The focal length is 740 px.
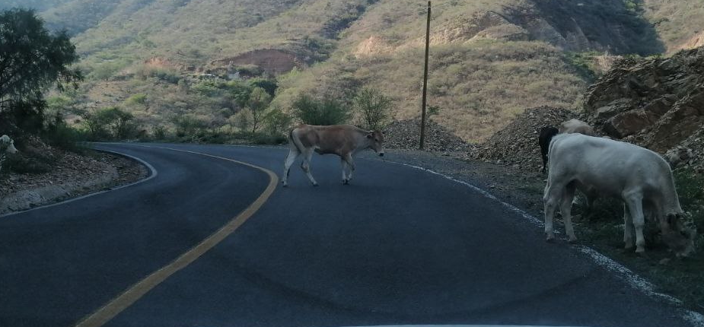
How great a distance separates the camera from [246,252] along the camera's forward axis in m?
8.38

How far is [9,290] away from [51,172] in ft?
51.7

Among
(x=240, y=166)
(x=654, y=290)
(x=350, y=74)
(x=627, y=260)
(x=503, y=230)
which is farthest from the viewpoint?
(x=350, y=74)

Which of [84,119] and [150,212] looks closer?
[150,212]

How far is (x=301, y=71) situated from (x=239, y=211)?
6803 cm

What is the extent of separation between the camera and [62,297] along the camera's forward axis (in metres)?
6.21

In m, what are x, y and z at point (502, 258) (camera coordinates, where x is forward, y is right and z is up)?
(8.00, 1.65, -1.04)

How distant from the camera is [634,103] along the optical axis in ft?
66.1

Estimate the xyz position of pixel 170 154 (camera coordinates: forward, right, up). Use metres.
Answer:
(31.96, -7.78, 0.37)

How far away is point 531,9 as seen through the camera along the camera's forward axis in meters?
75.2

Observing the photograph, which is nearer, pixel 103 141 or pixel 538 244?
pixel 538 244

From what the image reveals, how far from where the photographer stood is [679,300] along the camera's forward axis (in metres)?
6.20

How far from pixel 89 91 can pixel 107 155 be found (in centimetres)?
4778

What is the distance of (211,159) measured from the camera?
1096 inches

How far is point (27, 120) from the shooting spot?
24956mm

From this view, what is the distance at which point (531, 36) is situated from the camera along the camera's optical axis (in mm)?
71729

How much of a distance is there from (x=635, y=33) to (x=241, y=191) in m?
71.6

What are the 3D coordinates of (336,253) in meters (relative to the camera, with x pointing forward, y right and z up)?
(8.37, -0.18, -1.02)

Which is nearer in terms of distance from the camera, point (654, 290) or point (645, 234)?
point (654, 290)

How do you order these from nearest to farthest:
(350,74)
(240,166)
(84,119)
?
1. (240,166)
2. (84,119)
3. (350,74)

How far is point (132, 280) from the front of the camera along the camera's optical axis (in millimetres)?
6830

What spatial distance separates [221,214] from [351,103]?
42.6m

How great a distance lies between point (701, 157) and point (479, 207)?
5.03 m
